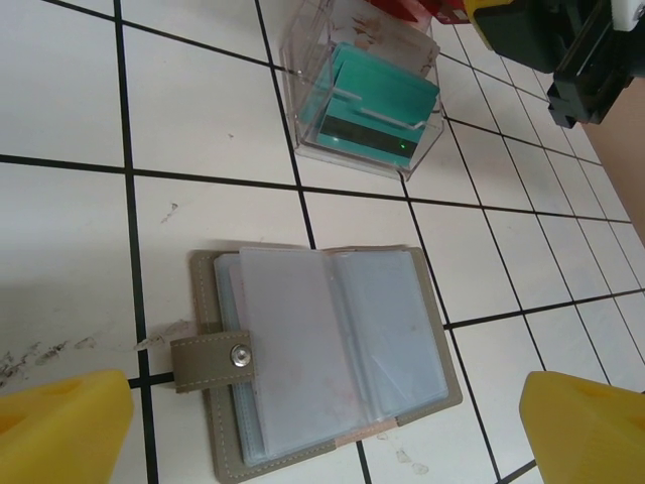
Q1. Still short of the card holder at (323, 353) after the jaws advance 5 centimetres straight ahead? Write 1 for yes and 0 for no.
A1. 1

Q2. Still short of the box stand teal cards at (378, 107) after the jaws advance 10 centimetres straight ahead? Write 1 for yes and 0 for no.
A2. 1

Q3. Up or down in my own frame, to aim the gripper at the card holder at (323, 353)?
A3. down

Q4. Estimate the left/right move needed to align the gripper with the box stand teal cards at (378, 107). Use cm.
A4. 3.6 centimetres right

